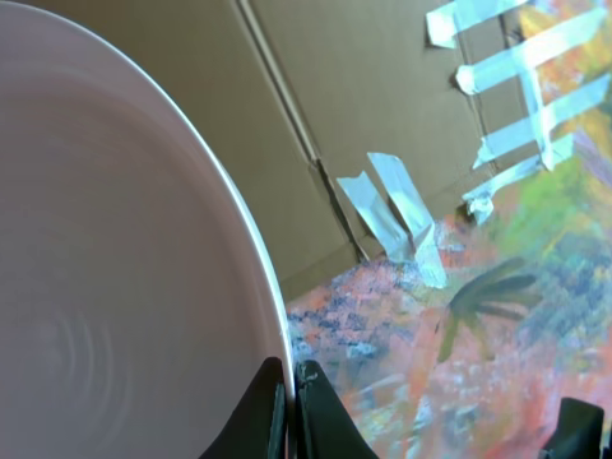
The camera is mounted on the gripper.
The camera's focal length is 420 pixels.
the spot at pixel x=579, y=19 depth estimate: 0.74 m
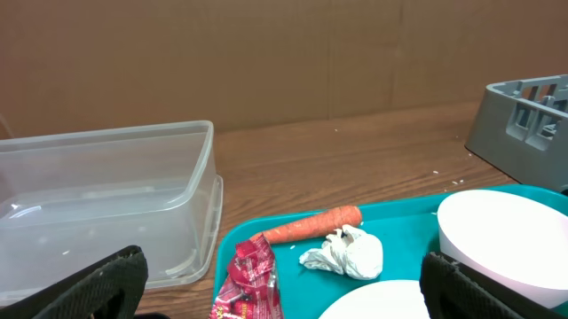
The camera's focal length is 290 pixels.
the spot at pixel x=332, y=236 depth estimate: 0.29 m
